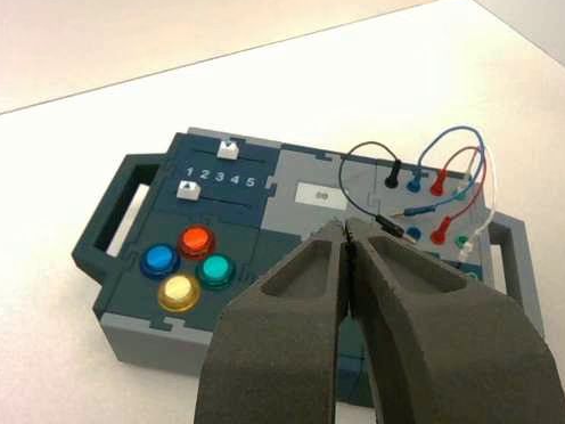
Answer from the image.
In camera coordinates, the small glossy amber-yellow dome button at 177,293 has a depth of 38.2 centimetres.
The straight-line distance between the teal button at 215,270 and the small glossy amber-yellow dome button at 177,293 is 3.5 centimetres.
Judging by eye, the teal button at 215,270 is 39.9 centimetres from the camera.
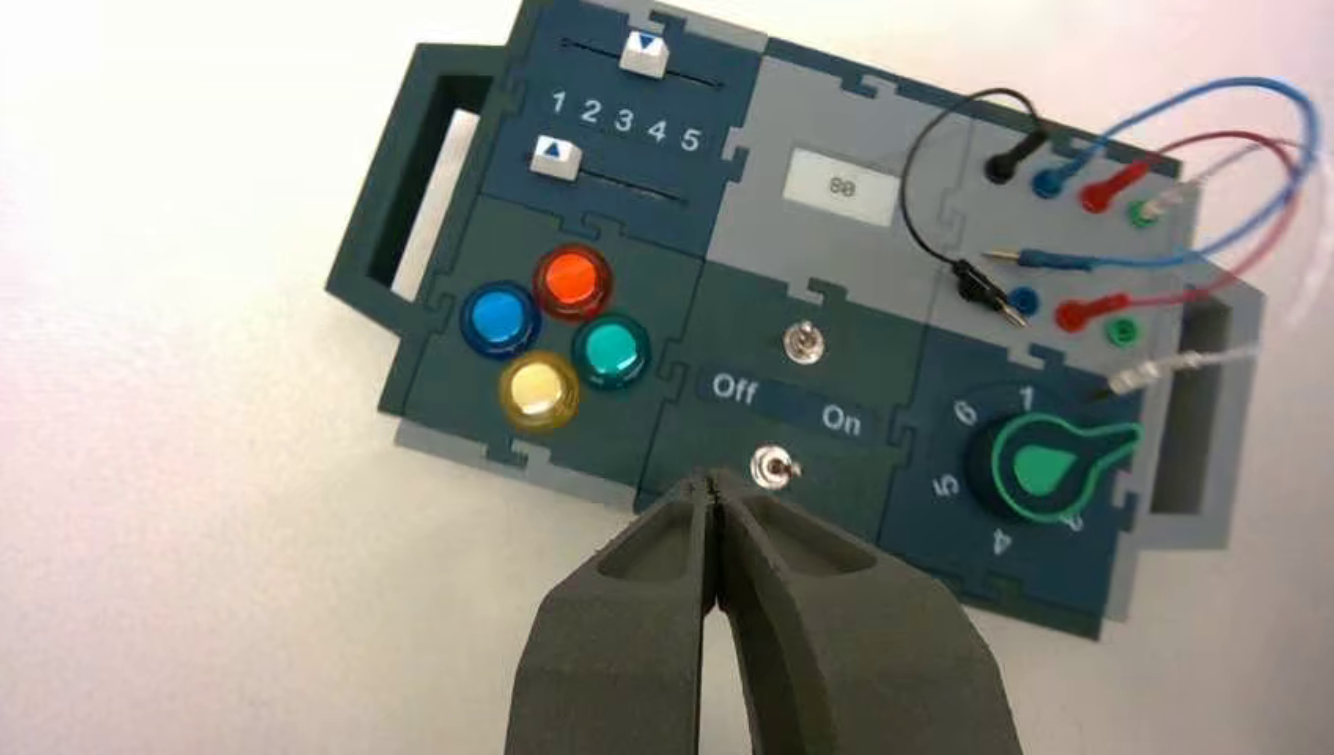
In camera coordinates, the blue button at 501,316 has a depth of 27.3 centimetres.
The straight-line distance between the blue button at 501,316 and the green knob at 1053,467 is 22.5 centimetres.
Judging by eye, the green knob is 26.5 centimetres from the camera.
